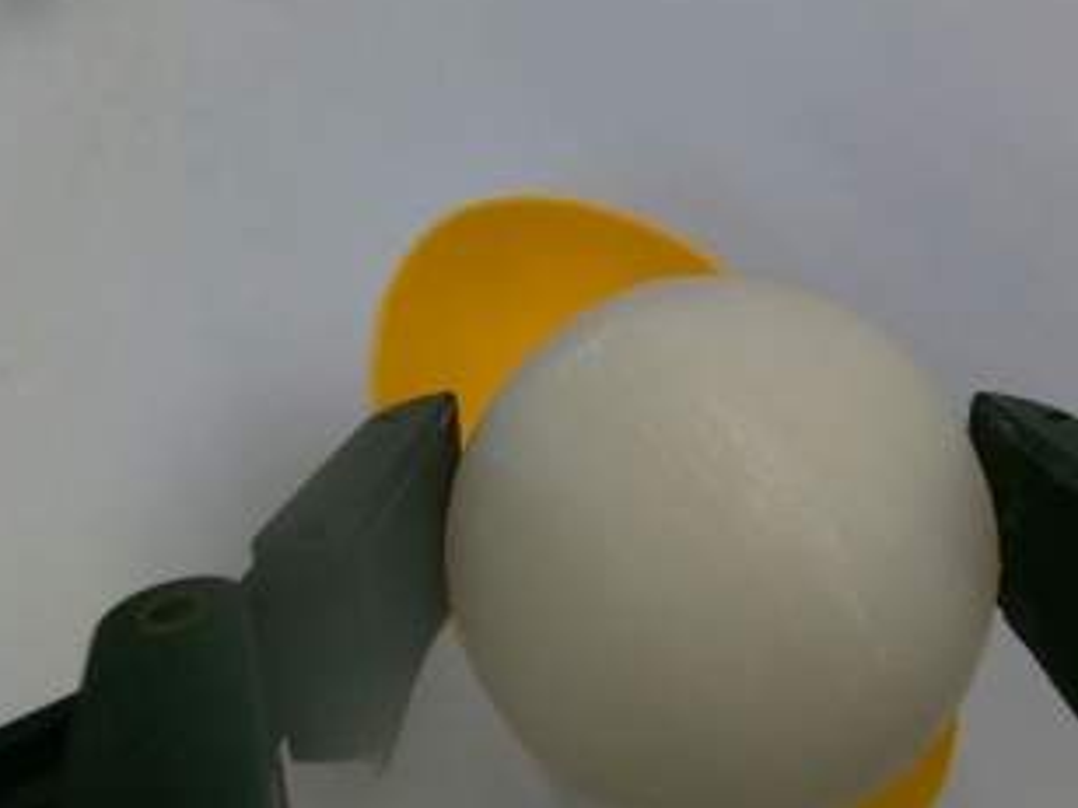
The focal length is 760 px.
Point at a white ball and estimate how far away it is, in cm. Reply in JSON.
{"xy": [722, 536], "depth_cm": 7.7}
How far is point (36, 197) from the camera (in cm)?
21.8
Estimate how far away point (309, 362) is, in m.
0.199
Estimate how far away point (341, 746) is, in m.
0.069
